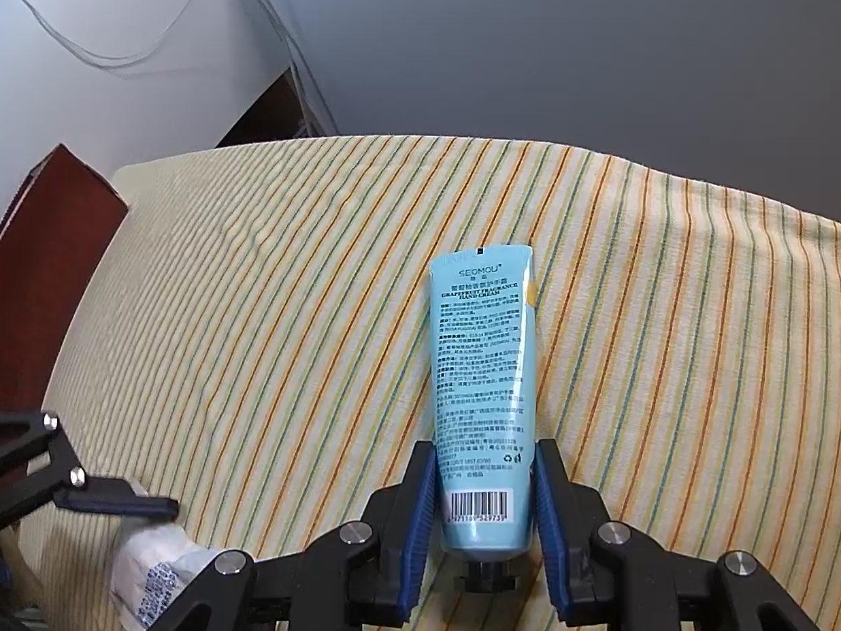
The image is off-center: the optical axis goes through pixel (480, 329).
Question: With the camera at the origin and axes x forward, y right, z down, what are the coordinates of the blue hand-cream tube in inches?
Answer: 5.0, 0.1, -0.7

